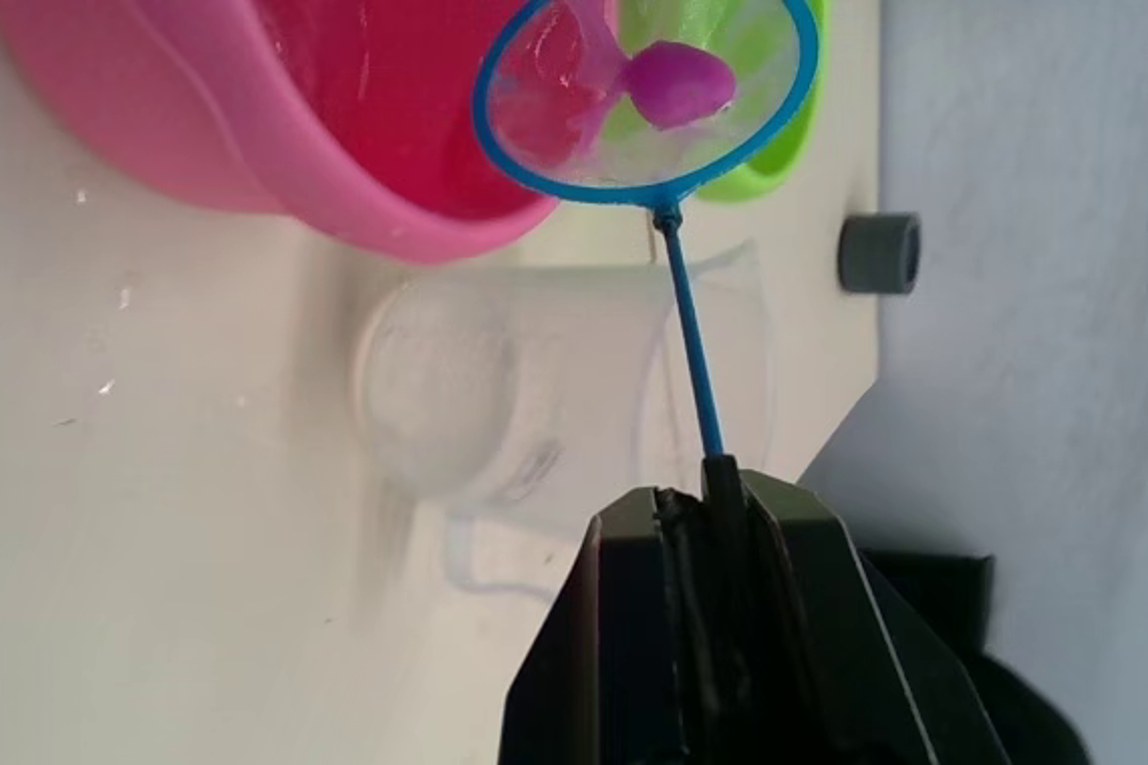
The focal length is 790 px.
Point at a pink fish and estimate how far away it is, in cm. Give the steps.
Pixel: (677, 81)
Opposite edges: (581, 64), (730, 68)
Span in pixels = √((730 − 581)² + (68 − 64)²) = 149 px
True span ≈ 3.3 cm
Depth = focal length × true span ÷ span in pixels = 790 × 3.3 ÷ 149 = 17.5 cm
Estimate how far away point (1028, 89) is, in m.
0.668
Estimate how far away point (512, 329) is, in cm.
22.9
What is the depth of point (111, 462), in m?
0.195
